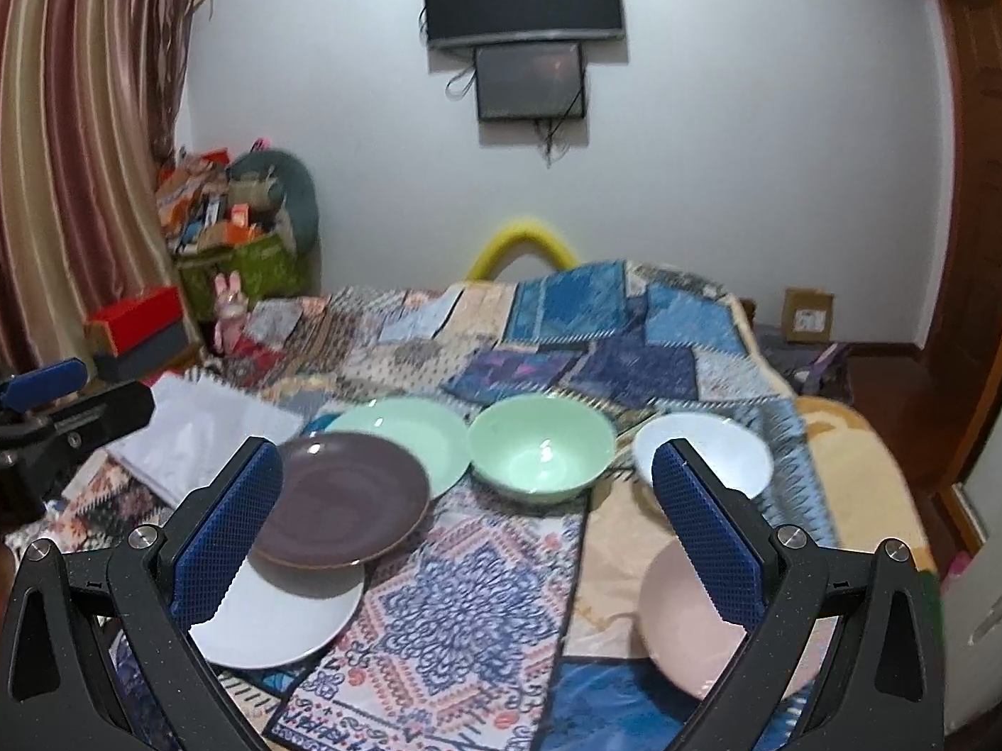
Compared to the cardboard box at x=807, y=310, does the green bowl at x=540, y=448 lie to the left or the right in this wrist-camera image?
Left.

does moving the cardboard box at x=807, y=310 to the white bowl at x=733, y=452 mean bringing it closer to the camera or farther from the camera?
Closer.

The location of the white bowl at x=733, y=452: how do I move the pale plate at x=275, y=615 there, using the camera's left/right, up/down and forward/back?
Right 17.2 inches / up 4.3 inches / forward 4.1 inches.

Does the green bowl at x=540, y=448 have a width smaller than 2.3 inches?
No.

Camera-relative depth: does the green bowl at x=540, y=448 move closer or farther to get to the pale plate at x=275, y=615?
Closer.

